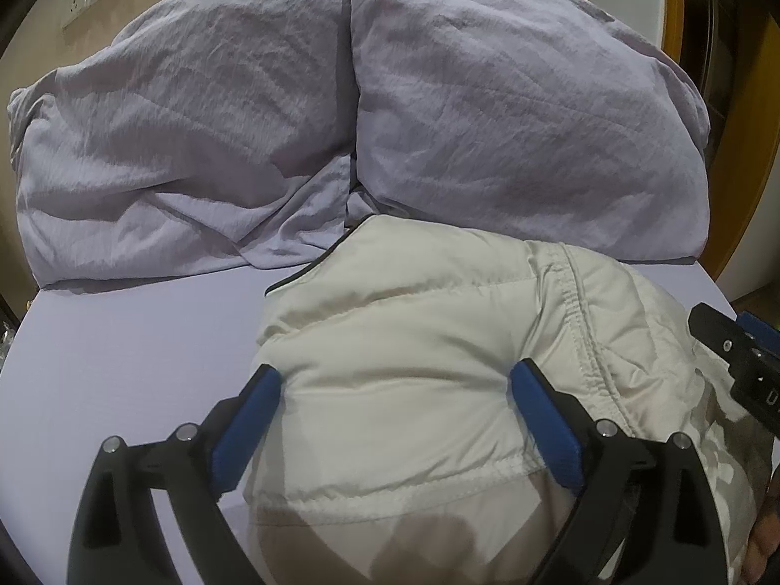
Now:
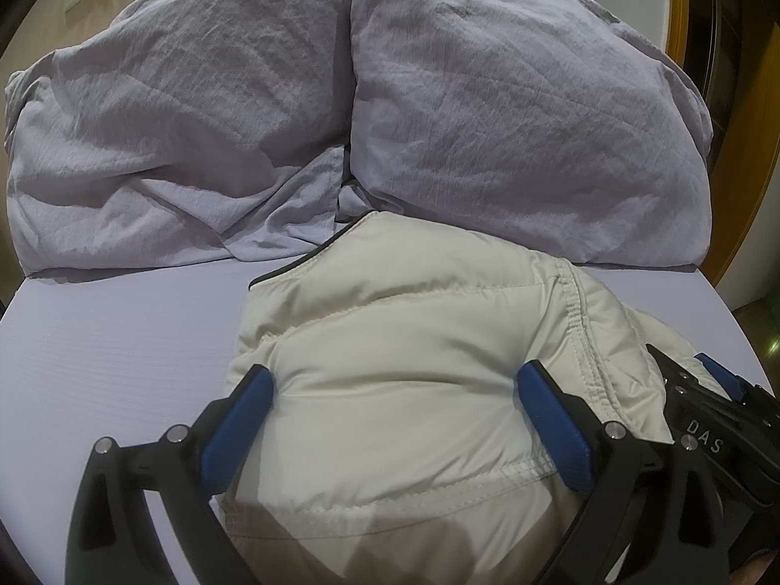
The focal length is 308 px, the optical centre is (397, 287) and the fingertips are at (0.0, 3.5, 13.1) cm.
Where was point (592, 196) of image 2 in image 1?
[588, 196]
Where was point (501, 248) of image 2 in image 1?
[498, 244]
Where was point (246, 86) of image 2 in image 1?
[254, 102]
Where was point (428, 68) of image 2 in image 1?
[427, 80]
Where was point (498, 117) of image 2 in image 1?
[495, 126]
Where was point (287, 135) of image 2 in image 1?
[296, 147]
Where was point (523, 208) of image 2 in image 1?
[521, 211]
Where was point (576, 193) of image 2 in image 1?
[572, 194]
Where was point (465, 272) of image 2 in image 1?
[460, 270]
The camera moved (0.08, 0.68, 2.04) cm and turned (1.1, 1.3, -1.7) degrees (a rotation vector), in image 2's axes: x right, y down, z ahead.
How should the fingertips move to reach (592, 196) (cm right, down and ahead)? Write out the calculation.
Match in image 1: (588, 196)
Lens distortion: too large to triangulate
Estimated depth ≈ 25.3 cm
Right of the camera ≈ 19.5 cm
Down from the camera ≈ -9.1 cm
From the fingertips = (right, down, depth) − fingertips = (19.5, -9.1, 25.3) − (0.0, 3.5, 13.1) = (19.5, -12.6, 12.2) cm
Would closing now pinch that exact spot? no
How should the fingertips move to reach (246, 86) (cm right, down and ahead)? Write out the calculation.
Match in image 1: (254, 102)
Lens distortion: too large to triangulate
Estimated depth ≈ 20.7 cm
Right of the camera ≈ -13.5 cm
Down from the camera ≈ -17.9 cm
From the fingertips = (right, down, depth) − fingertips = (-13.5, -17.9, 20.7) − (0.0, 3.5, 13.1) = (-13.5, -21.4, 7.6) cm
Would closing now pinch that exact spot? no
